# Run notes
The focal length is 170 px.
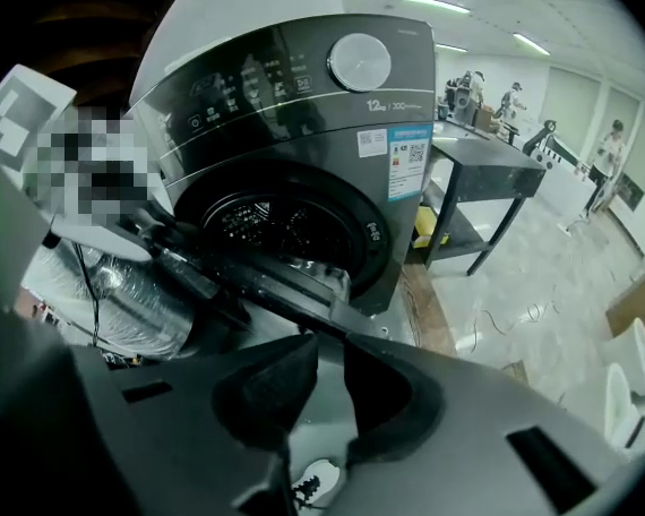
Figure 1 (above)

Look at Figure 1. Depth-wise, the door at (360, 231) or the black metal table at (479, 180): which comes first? door
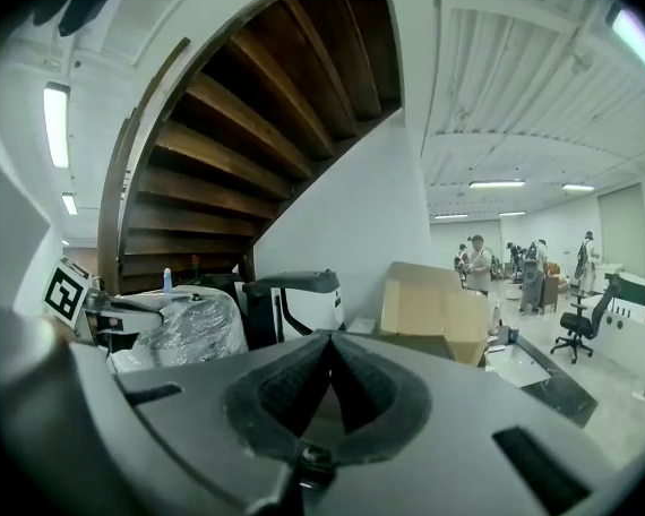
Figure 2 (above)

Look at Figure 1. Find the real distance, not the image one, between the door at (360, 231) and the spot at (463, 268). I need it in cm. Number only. 117.3
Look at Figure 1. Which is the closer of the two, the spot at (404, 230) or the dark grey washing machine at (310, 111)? dark grey washing machine at (310, 111)
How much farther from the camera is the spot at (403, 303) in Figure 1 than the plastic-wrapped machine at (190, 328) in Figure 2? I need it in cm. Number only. 23.8
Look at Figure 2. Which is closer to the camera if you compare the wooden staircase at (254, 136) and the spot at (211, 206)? wooden staircase at (254, 136)
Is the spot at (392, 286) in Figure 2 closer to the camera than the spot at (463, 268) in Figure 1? yes
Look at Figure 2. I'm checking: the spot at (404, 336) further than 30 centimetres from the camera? yes
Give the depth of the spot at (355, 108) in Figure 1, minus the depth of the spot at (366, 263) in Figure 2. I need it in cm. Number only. -130.2
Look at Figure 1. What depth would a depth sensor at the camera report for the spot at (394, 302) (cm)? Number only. 73.7
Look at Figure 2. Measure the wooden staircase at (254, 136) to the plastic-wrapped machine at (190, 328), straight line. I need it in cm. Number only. 99.6
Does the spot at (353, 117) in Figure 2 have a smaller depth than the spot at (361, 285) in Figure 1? no
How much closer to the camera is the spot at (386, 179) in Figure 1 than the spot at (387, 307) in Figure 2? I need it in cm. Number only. 53.4
